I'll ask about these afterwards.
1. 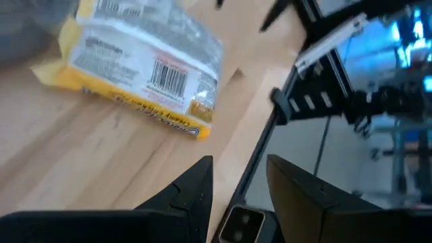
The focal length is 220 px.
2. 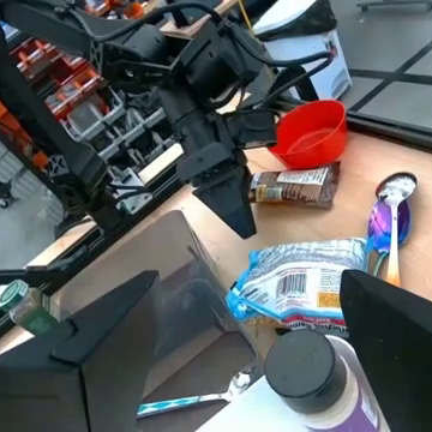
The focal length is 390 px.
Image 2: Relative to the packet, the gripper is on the left.
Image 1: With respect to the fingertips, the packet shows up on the left side of the frame.
